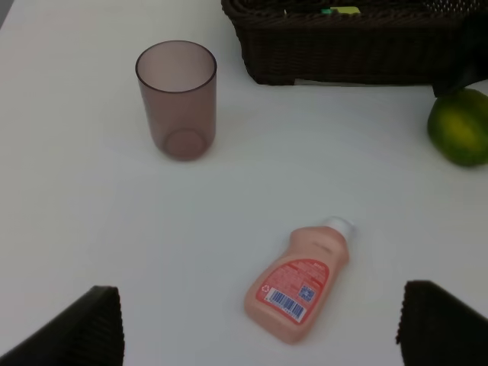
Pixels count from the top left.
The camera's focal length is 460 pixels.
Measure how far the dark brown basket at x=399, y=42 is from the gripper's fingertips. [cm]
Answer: 42.0
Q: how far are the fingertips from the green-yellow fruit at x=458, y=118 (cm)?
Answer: 39.5
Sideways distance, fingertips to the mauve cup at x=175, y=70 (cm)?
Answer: 6.9 to the left
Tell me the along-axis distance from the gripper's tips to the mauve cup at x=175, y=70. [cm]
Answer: 34.4
